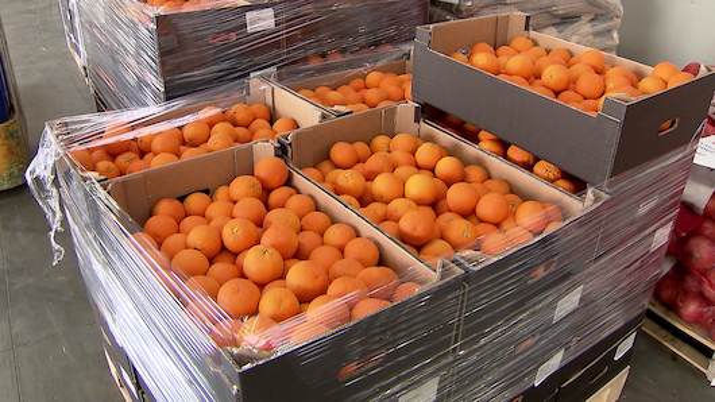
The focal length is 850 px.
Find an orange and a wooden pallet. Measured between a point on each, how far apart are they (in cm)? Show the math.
Orange: pixel (239, 297), depth: about 154.7 cm
Wooden pallet: pixel (681, 337), depth: about 249.3 cm
Difference across the image: about 119.4 cm
Depth difference = 249.3 - 154.7 = 94.6 cm
Total distance = sqrt(difference across the image^2 + depth difference^2) = sqrt(119.4^2 + 94.6^2) = 152.3 cm
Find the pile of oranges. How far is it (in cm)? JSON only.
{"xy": [271, 259], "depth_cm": 162.6}
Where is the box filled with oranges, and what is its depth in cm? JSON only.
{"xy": [452, 204], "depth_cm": 188.5}
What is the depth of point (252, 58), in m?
2.591
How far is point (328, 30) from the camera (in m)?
2.715
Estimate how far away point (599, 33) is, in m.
3.092
